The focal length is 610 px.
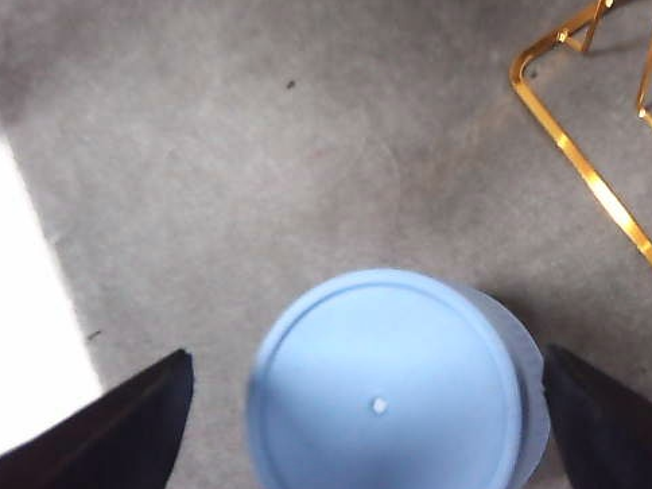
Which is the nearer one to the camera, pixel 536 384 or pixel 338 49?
pixel 536 384

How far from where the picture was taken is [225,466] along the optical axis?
10.94 inches

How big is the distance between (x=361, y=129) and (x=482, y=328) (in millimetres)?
194

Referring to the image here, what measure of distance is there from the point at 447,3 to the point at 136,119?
0.575 feet

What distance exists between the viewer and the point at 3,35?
372 millimetres

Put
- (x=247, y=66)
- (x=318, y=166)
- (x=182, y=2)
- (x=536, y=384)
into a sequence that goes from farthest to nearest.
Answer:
(x=182, y=2) > (x=247, y=66) > (x=318, y=166) > (x=536, y=384)

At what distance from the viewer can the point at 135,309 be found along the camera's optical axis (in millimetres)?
307

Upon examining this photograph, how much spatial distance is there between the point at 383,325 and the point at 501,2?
230mm

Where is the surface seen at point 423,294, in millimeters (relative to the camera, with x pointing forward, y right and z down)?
(124, 20, 10)

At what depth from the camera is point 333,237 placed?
28.9 centimetres

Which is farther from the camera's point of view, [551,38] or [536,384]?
[551,38]

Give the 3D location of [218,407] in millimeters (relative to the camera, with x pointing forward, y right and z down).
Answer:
(285, -48, 74)

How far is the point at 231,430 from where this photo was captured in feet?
0.922

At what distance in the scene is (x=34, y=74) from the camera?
0.358 metres

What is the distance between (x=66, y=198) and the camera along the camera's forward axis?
13.10 inches

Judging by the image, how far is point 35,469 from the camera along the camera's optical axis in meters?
0.083

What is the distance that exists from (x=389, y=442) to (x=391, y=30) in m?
0.239

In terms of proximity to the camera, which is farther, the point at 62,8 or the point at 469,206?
the point at 62,8

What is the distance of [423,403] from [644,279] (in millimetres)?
173

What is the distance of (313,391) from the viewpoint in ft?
0.417

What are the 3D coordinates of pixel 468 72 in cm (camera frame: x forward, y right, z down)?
(29.0, 6.9, -8.4)

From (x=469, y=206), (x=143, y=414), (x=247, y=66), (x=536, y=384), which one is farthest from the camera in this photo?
(x=247, y=66)

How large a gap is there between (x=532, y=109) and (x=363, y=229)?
3.84 inches
